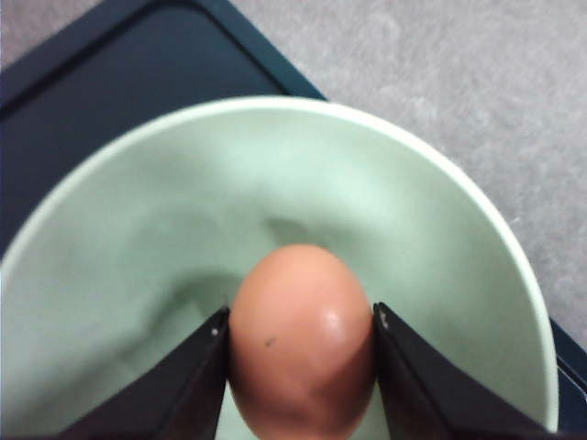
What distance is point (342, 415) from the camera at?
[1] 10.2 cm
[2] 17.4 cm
[1]
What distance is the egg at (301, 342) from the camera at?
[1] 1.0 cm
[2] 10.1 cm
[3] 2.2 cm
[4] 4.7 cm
[2]
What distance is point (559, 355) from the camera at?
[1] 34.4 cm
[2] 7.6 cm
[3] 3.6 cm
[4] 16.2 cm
[4]
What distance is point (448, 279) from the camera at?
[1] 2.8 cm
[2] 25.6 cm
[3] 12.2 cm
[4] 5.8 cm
[3]
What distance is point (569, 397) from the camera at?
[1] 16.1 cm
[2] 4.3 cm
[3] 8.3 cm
[1]
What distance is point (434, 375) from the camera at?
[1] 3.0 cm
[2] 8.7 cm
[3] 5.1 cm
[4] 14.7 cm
[2]
